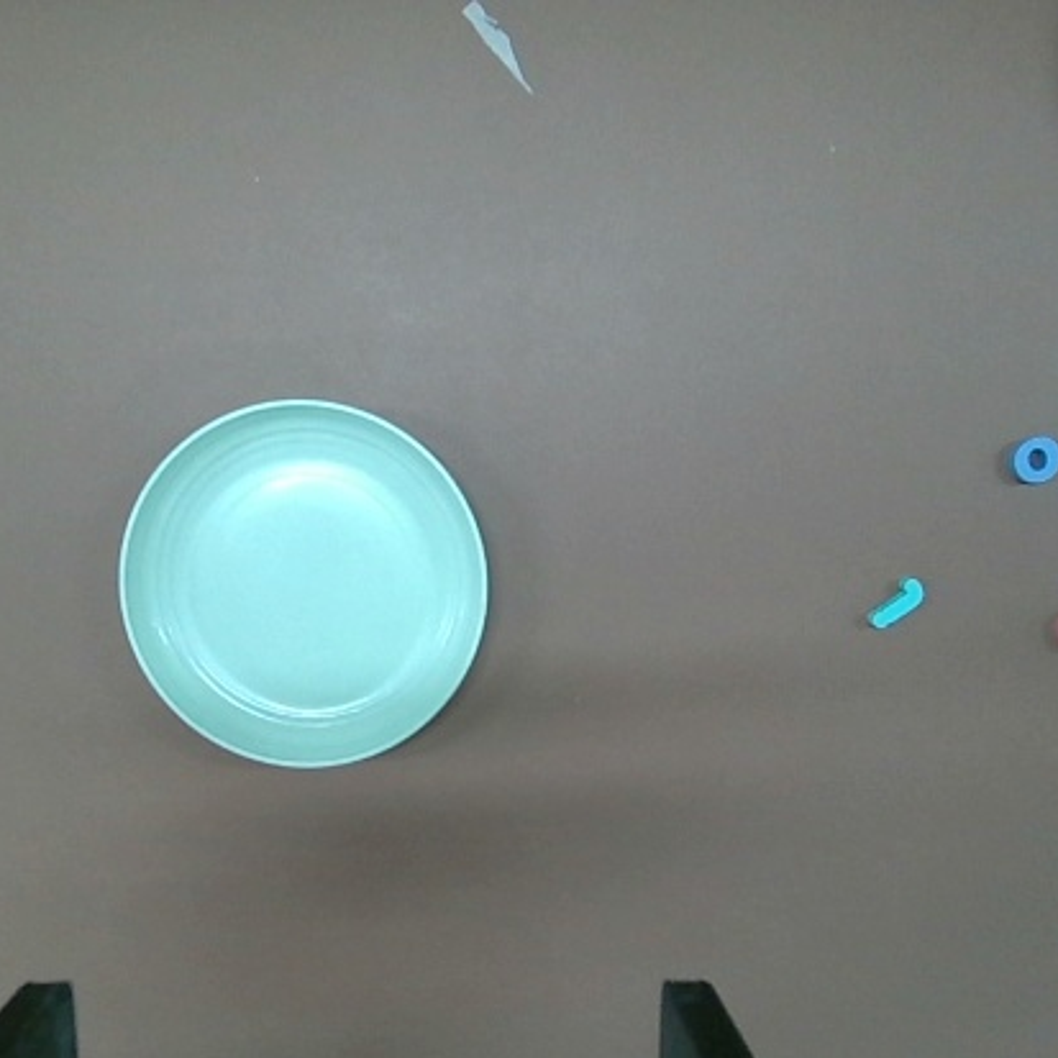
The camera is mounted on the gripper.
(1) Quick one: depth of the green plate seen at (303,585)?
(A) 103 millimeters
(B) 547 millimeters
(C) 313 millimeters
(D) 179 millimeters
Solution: (B)
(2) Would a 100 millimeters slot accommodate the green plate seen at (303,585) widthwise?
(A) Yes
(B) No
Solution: (B)
